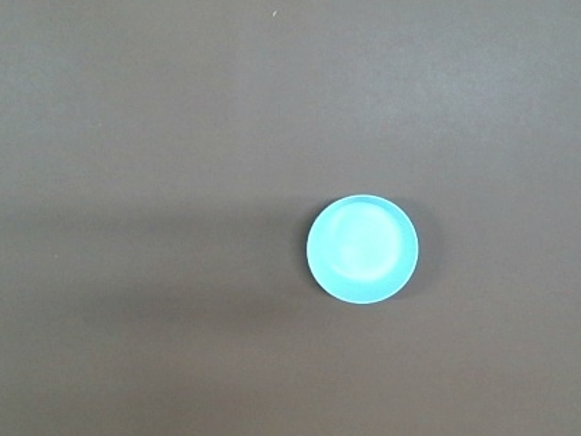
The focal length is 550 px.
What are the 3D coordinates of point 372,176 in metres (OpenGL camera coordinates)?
(0.093, 0.046, -0.613)

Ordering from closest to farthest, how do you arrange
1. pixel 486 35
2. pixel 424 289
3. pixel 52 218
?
pixel 486 35
pixel 424 289
pixel 52 218

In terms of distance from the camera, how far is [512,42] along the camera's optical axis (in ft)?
1.888

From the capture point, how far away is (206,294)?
2.147 feet

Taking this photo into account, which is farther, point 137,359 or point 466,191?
point 137,359

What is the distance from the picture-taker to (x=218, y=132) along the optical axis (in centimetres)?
62.6

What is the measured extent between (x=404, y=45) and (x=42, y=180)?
439 mm

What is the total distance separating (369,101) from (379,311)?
0.240 m

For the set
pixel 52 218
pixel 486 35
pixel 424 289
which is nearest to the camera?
pixel 486 35

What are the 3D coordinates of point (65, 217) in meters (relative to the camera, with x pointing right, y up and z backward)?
(-0.263, 0.000, -0.662)

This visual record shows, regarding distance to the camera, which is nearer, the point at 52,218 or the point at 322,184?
the point at 322,184

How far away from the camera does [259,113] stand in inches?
24.33

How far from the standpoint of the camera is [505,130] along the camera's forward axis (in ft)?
1.929

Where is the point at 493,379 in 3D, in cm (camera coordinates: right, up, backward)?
(24.5, -19.4, -62.8)

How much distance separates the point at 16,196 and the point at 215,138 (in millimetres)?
249

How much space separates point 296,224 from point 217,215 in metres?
0.092

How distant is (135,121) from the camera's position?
2.085ft

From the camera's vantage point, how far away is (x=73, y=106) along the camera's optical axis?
25.25 inches

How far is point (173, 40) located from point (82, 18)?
103mm

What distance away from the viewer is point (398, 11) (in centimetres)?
58.6

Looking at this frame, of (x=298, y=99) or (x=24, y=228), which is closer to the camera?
(x=298, y=99)

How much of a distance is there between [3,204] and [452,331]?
1.806ft

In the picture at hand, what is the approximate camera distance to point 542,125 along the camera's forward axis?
583 mm
